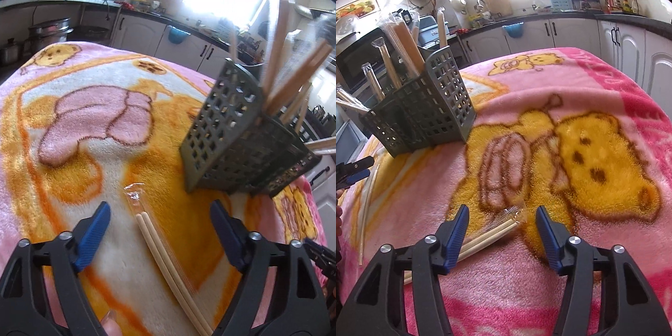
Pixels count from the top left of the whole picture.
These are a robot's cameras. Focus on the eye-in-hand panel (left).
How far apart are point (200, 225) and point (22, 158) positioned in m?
0.19

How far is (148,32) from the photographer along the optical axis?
3.208 feet

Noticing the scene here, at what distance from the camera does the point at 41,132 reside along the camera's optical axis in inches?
5.14

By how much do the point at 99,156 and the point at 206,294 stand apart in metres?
0.16

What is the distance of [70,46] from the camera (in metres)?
0.28

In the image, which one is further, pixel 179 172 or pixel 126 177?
pixel 179 172

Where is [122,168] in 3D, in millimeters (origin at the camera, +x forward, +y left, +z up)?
(148, 44, -1)

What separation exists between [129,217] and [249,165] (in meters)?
0.12

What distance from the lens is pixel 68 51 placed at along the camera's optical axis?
10.64 inches

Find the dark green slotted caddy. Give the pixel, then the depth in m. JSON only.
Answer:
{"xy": [236, 145], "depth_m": 0.116}

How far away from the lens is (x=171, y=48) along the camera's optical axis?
3.608 ft

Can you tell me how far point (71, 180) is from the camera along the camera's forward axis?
121 millimetres

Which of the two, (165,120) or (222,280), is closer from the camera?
(222,280)

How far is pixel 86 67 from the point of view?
243mm

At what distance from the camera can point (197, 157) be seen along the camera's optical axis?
0.516 ft

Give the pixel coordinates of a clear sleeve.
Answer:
(158, 248)

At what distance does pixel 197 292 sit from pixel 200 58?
1.52m

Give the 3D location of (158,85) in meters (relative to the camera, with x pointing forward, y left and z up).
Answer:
(0.287, 0.016, 0.164)
